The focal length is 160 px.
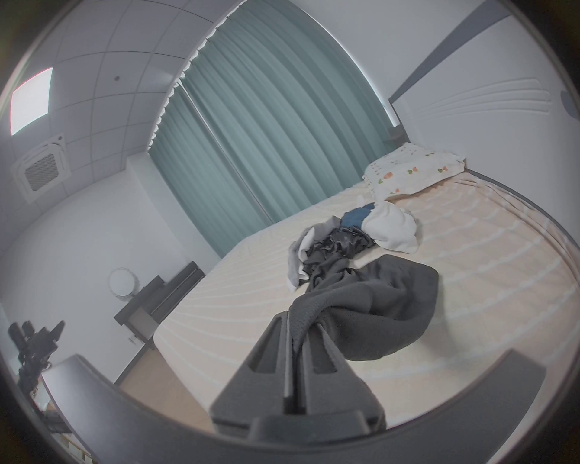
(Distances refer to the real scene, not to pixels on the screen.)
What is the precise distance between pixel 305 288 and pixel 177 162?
9.346ft

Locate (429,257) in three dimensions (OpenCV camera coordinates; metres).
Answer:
(0.340, 0.061, 0.298)

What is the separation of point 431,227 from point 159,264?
11.205 feet

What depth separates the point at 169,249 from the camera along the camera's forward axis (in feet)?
8.240

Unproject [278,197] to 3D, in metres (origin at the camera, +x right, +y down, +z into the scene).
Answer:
(-0.126, -0.424, 1.872)

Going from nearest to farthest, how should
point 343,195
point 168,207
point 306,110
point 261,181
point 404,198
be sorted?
point 404,198
point 343,195
point 306,110
point 261,181
point 168,207

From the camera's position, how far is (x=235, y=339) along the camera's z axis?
45.0cm

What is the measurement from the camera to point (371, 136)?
1.213 m

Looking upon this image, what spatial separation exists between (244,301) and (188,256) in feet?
8.363

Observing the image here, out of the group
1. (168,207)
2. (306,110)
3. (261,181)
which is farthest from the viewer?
(168,207)

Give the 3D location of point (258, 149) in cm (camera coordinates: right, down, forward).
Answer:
(-35.4, -93.1, 163.7)

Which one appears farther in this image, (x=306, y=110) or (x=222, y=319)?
(x=306, y=110)

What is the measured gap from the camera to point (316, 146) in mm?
1433

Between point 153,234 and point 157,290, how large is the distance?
1056 millimetres

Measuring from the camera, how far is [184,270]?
94.87 inches

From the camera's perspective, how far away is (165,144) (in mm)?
2021

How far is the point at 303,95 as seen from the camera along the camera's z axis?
1.194 m

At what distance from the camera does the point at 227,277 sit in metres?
1.046

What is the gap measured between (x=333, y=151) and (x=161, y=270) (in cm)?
323.3

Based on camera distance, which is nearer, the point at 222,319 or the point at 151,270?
the point at 222,319

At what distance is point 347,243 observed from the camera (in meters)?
0.464

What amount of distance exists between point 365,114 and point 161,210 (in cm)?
328.5

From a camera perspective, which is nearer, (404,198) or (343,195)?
(404,198)
